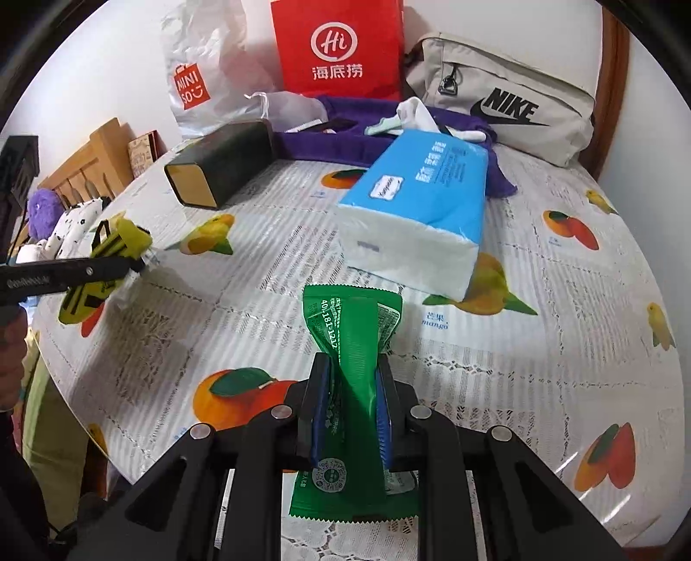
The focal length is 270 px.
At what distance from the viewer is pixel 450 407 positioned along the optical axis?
130mm

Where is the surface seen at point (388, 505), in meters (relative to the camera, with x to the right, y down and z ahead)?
(0.014, 0.079, 0.074)

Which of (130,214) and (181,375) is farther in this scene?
(130,214)

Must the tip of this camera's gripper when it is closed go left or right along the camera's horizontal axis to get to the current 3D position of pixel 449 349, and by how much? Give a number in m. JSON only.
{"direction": "right", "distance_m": 0.058}

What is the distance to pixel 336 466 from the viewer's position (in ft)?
0.28

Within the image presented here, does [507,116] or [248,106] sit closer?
[507,116]

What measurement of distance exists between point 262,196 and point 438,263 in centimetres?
20.2

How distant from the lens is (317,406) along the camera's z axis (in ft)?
0.26

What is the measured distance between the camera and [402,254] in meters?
0.16

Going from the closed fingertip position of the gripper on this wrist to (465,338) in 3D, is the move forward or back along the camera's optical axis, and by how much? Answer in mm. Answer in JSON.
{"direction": "forward", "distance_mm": 25}

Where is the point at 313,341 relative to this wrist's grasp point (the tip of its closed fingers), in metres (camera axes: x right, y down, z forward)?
(-0.024, -0.007, 0.029)

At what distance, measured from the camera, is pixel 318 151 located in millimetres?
288

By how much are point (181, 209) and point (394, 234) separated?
10.59 inches

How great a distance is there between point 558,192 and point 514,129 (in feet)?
0.47

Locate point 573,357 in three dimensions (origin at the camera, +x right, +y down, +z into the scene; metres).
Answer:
(0.159, 0.046, 0.136)

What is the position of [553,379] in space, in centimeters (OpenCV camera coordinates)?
(13.2, 5.6, 13.0)

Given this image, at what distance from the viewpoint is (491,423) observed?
121mm

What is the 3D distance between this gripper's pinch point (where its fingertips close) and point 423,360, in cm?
4.5

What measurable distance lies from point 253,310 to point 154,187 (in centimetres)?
34.8

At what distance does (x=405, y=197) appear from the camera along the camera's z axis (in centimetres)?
14.9

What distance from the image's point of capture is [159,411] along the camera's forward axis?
12.9 cm

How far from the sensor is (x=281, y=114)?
318mm

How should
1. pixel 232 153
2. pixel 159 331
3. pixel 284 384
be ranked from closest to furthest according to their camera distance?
pixel 284 384 < pixel 159 331 < pixel 232 153

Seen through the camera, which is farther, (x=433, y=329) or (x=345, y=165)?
(x=345, y=165)

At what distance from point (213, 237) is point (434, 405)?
0.23 meters

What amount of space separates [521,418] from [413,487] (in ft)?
0.28

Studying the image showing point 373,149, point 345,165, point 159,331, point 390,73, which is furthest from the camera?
point 390,73
